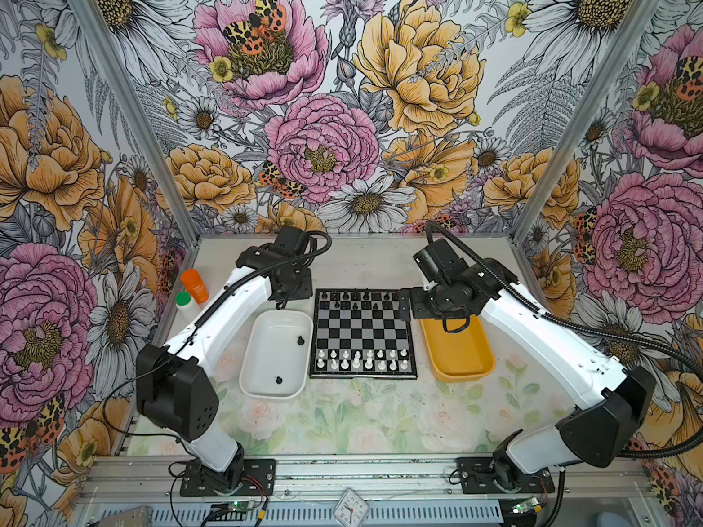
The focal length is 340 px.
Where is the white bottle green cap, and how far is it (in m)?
(186, 308), 0.950 m
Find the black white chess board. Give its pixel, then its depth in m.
(355, 333), 0.981 m
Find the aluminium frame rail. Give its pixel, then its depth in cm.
(136, 479), 76.3 cm
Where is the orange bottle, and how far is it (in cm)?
(193, 281), 99.4 cm
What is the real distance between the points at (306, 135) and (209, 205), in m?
0.438
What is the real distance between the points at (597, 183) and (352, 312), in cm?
74.9
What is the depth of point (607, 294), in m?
0.875
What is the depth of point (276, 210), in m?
1.203
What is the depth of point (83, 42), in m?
0.757
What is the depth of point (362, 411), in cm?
84.7
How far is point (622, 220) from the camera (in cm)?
82.7
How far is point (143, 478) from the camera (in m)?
0.762
